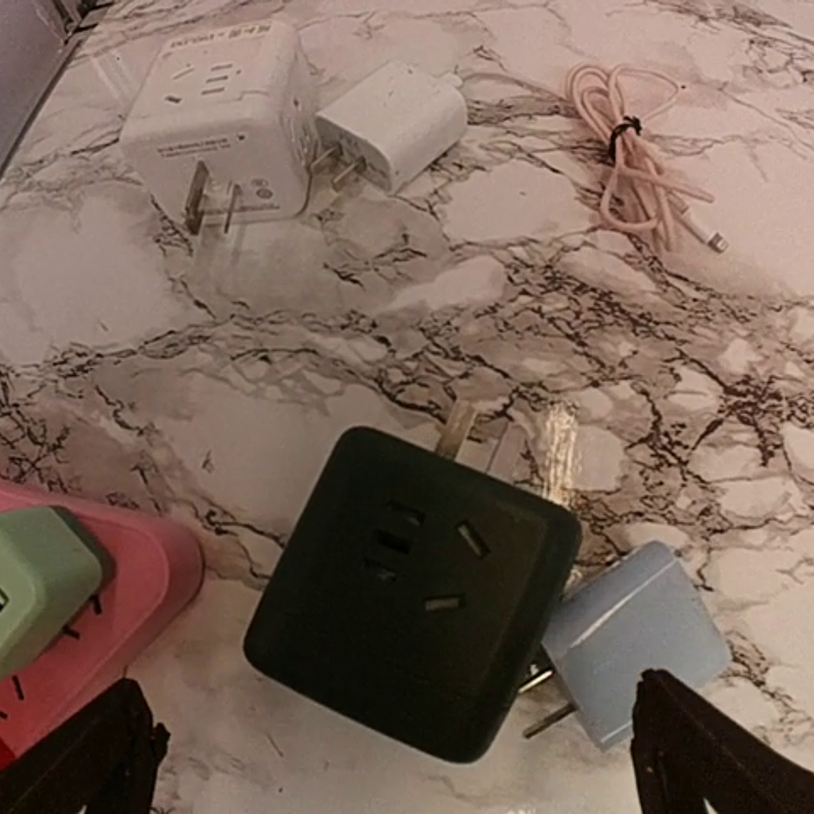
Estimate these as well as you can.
Does the left half of the photo contain more or less of the green cube at x=21, y=572 than the right half?
(1) less
(2) more
2
If an object at the centre and the green cube at x=21, y=572 were listed from left to right, would the green cube at x=21, y=572 be listed before or after the centre object?
(1) after
(2) before
2
